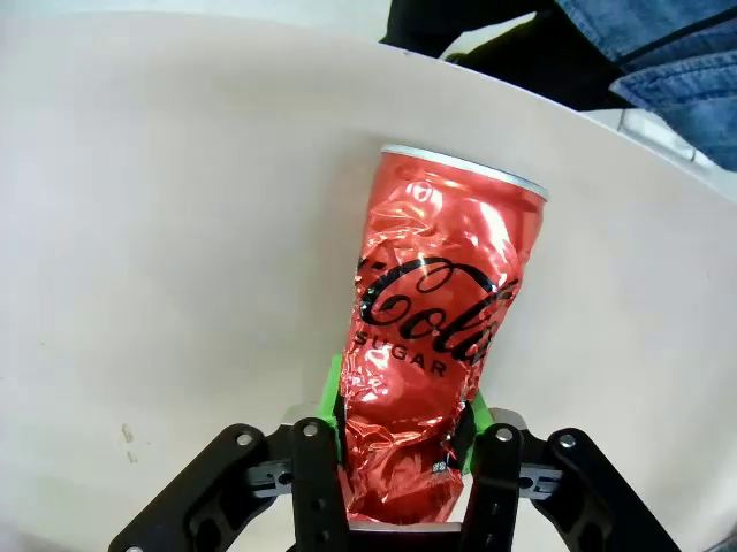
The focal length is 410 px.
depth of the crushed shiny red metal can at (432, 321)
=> It's 11.2 cm away.
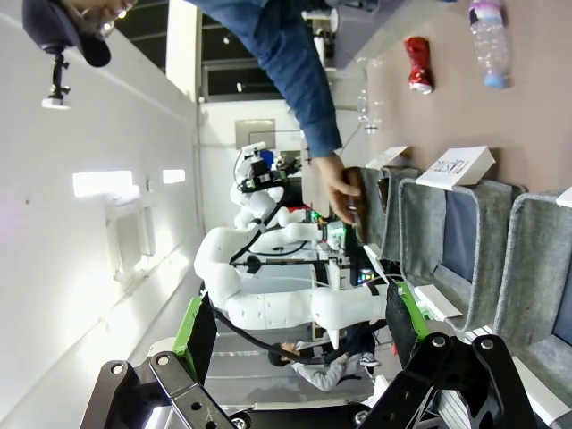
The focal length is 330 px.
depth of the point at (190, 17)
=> It's 428.2 cm away.
